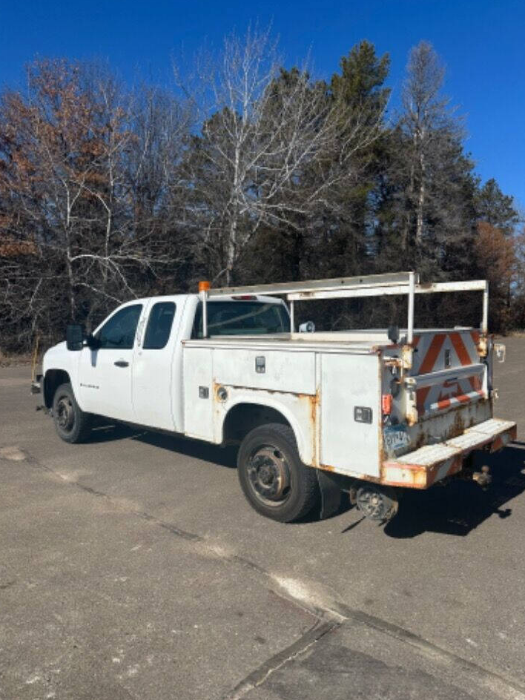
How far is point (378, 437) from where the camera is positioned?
389cm

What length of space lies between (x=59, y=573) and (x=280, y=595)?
5.14 ft

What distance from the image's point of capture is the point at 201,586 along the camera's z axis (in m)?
3.65

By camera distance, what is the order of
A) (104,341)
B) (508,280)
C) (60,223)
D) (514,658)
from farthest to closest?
(508,280), (60,223), (104,341), (514,658)

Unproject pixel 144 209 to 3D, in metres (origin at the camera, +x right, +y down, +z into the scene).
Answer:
(-4.26, -5.07, 19.94)

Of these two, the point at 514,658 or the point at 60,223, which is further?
the point at 60,223

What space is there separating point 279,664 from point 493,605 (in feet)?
4.81

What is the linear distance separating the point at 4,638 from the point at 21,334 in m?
16.1

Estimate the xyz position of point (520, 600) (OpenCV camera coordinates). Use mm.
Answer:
(1628, 1581, 3484)

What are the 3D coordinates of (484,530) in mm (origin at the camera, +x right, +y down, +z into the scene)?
(1843, 1499, 4580)

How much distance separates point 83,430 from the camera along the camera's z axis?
7.39m

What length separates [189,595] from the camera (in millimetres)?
3548

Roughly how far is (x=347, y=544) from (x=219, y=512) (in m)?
1.27

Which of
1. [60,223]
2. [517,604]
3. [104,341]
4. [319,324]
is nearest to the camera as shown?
[517,604]

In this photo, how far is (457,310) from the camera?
1174 inches

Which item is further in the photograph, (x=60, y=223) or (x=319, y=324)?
(x=319, y=324)

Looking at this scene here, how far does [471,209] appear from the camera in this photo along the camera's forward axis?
33316 mm

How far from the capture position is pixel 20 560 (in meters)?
4.06

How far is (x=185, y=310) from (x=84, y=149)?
50.0ft

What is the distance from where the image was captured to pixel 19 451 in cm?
727

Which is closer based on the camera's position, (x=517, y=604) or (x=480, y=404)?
(x=517, y=604)

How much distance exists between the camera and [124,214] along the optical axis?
765 inches

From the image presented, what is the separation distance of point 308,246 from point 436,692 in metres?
21.7
